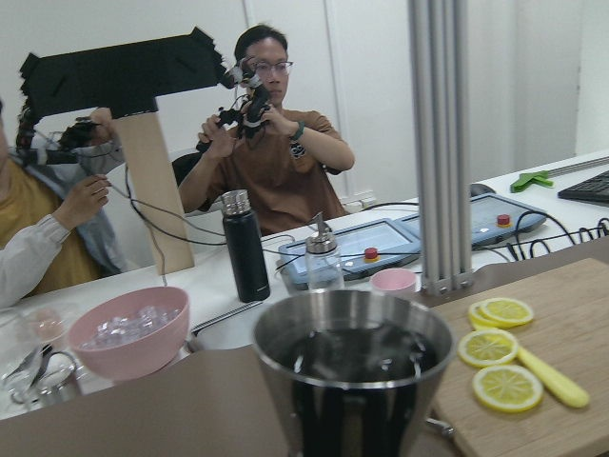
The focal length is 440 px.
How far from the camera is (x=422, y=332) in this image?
0.256 m

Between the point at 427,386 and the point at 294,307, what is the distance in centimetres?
9.4

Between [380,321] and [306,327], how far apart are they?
0.045m

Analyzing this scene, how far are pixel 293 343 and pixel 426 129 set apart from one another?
40.6cm

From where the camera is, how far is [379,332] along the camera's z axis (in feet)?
0.873

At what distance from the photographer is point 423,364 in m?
0.241

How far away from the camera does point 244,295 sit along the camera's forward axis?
0.889 m

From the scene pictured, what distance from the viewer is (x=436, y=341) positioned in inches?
9.64

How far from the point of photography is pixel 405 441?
0.212 meters

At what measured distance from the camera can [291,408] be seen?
0.212 meters

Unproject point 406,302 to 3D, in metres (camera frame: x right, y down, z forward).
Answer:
(0.061, 0.043, 0.267)

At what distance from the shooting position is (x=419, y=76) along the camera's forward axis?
21.73 inches

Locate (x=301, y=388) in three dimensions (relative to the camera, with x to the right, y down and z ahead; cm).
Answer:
(-0.2, 7.2, 20.2)

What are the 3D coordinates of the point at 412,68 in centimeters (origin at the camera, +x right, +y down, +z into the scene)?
(13.5, -20.4, 55.5)

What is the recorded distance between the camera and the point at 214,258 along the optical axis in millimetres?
1042

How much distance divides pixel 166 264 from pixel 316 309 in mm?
815

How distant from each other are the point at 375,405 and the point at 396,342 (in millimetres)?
71
